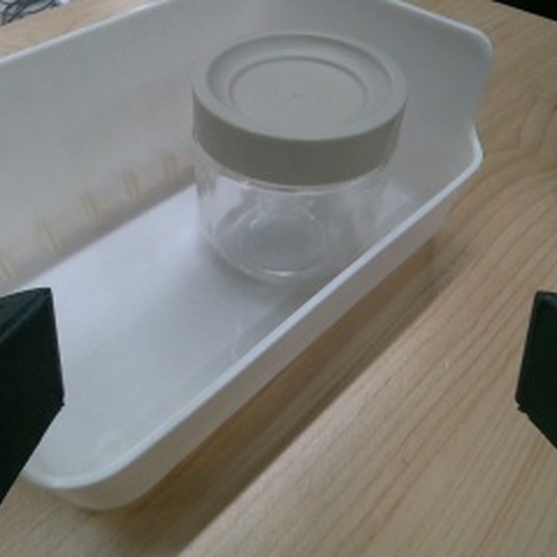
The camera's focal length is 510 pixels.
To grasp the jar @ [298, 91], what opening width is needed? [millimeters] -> 70 millimeters
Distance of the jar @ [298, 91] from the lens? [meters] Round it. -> 0.19 meters
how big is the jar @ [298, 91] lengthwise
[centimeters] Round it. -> 10 centimeters
